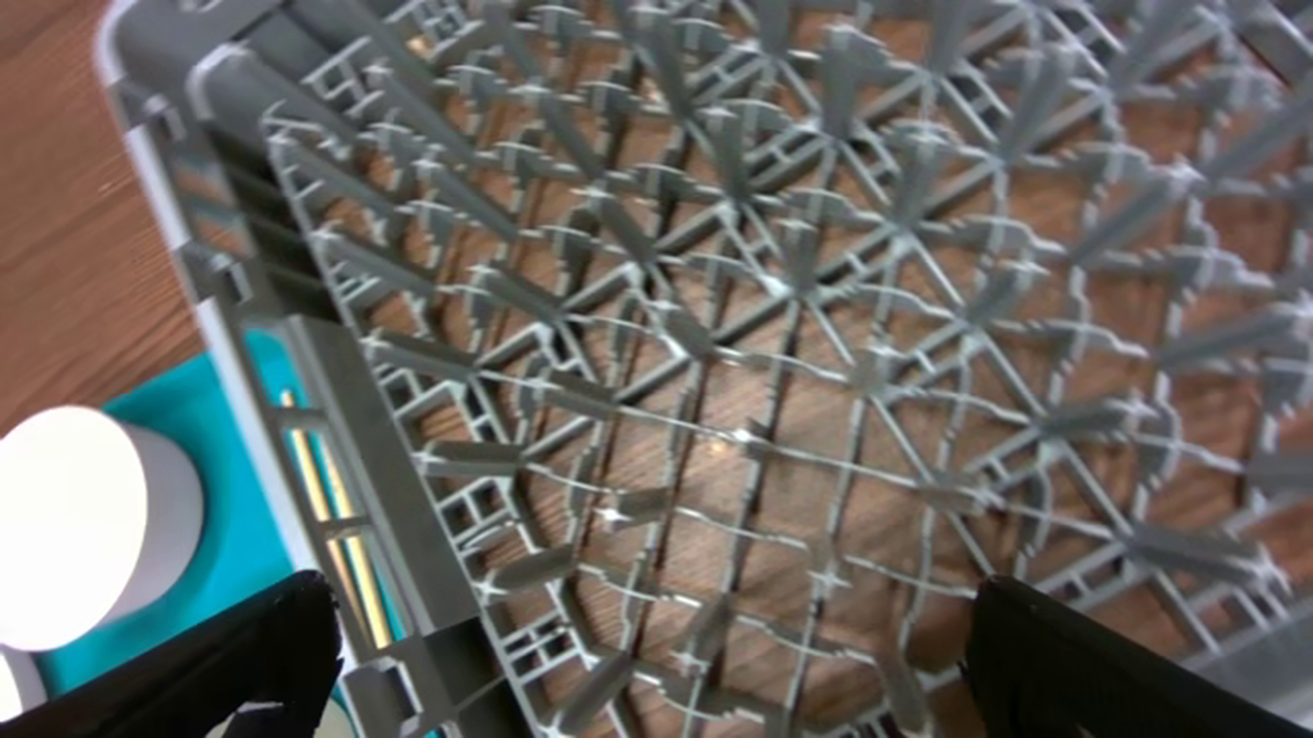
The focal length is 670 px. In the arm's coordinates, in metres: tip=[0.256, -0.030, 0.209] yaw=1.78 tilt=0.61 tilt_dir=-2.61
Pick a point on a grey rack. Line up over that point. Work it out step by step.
Grey rack: pixel (312, 109)
Where the gripper would land: (749, 513)
Gap right in the picture ≈ -0.217 m
Gap up in the picture ≈ 0.197 m
Picture right, in the arm's axes = (cos(yaw), sin(yaw)) = (cos(1.78), sin(1.78)) = (-0.208, 0.978)
Picture up, in the arm's axes = (-sin(yaw), cos(yaw)) = (-0.978, -0.208)
Move = gap right × picture right + gap up × picture up = -0.217 × (-0.208, 0.978) + 0.197 × (-0.978, -0.208) = (-0.148, -0.253) m
New position = tip + move = (0.256, -0.030) + (-0.148, -0.253) = (0.108, -0.283) m
Length of the move = √((-0.148)² + (-0.253)²) = 0.293 m
Lined up before moving (within 0.02 m)? 0.293 ≥ 0.02, so no
